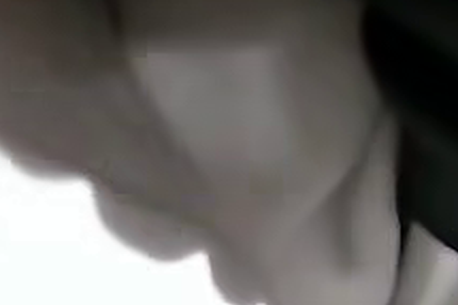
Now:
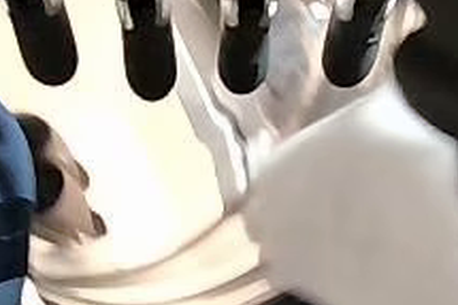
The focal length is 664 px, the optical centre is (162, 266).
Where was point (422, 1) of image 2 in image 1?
on the gripper
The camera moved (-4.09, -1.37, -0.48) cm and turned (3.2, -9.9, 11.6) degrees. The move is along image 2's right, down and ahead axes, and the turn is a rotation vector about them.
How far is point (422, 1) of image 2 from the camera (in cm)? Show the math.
Match in image 1: it moves with the camera, so can't triangulate
Depth by eye ≈ 6.3 cm
